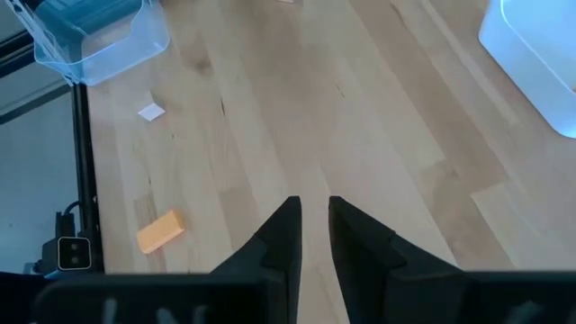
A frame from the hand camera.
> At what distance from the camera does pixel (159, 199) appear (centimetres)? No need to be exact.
42 cm
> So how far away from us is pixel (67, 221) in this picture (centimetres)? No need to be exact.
40 cm
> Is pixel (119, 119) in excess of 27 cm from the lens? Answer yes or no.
Yes
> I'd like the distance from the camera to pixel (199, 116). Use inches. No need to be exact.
18 in
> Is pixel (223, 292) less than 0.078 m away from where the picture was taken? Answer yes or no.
Yes
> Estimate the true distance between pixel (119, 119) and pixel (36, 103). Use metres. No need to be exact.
0.21 m
